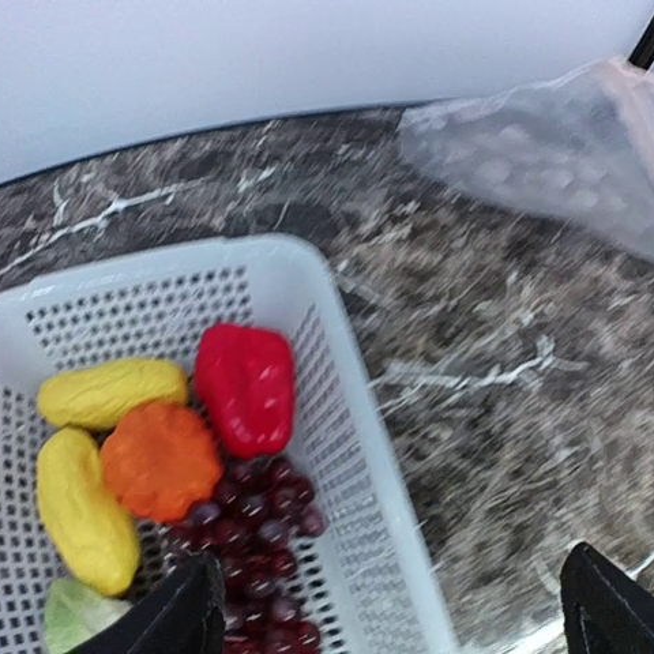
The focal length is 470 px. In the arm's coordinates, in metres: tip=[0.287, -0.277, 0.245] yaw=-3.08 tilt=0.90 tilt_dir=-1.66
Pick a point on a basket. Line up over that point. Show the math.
Basket: at (365, 585)
Going straight down, the gripper lands at: (332, 556)
Error right in the picture ≈ 0.020 m
Error up in the picture ≈ -0.018 m
Picture right, in the arm's axes = (cos(yaw), sin(yaw)) = (cos(-3.08), sin(-3.08)) = (-0.998, -0.062)
Picture up, in the arm's axes = (-sin(yaw), cos(yaw)) = (0.062, -0.998)
Move = error right * picture right + error up * picture up = 0.020 * (-0.998, -0.062) + (-0.018) * (0.062, -0.998) = (-0.021, 0.017) m
Target = tip + move = (0.287, -0.277) + (-0.021, 0.017) = (0.266, -0.260) m
Length of the move = sqrt((-0.021)^2 + 0.017^2) = 0.027 m
Already lined up (within 0.02 m)? 0.027 >= 0.02, so no
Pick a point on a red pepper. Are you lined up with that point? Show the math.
Red pepper: at (245, 364)
Going straight down, the gripper lands at: (332, 556)
Error right in the picture ≈ -0.062 m
Error up in the picture ≈ 0.119 m
Picture right, in the arm's axes = (cos(yaw), sin(yaw)) = (cos(-3.08), sin(-3.08)) = (-0.998, -0.062)
Picture up, in the arm's axes = (-sin(yaw), cos(yaw)) = (0.062, -0.998)
Move = error right * picture right + error up * picture up = -0.062 * (-0.998, -0.062) + 0.119 * (0.062, -0.998) = (0.069, -0.115) m
Target = tip + move = (0.287, -0.277) + (0.069, -0.115) = (0.356, -0.392) m
Length of the move = sqrt(0.069^2 + (-0.115)^2) = 0.134 m
Lined up (within 0.02 m)? 0.134 >= 0.02, so no
